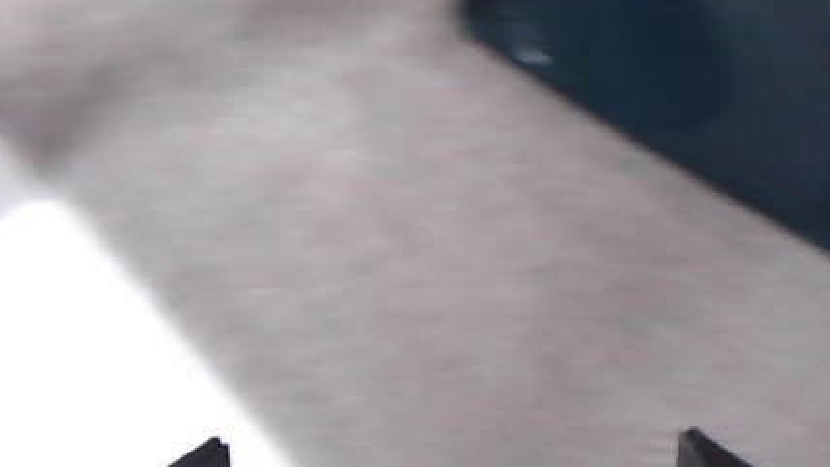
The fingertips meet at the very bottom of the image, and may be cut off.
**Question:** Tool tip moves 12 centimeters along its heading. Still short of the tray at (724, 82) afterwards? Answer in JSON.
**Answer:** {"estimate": true}

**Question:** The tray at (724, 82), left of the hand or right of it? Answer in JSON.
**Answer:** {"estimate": "right"}

